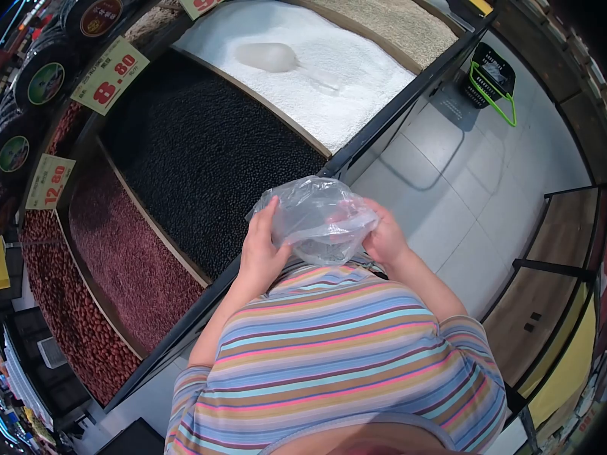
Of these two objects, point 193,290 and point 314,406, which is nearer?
point 314,406

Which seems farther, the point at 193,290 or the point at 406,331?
the point at 193,290

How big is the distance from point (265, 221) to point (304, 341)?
7.85 inches

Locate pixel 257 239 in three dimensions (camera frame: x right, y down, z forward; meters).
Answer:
(-0.070, 0.018, 0.351)

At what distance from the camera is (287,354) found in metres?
0.207

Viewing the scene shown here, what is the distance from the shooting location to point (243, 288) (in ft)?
1.133

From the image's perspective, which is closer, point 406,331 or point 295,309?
point 406,331

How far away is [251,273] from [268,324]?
4.52 inches

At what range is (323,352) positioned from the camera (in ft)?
0.672

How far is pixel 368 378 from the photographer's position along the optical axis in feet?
0.558

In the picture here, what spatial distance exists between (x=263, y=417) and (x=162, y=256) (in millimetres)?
524

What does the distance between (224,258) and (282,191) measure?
0.841 ft

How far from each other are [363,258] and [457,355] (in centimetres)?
27.5

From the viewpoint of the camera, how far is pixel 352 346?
206 mm

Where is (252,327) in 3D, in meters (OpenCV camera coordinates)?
(-0.057, 0.114, 0.244)

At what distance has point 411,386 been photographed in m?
0.155

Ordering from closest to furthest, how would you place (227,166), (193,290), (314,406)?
(314,406), (227,166), (193,290)

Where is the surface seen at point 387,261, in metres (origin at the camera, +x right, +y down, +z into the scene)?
(0.132, 0.053, 0.348)

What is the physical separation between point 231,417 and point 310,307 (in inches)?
5.94

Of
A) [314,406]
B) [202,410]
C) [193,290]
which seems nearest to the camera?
[314,406]

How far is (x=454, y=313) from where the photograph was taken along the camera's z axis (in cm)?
32.7

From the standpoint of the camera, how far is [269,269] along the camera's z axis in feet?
1.175

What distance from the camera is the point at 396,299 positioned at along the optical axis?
247 mm
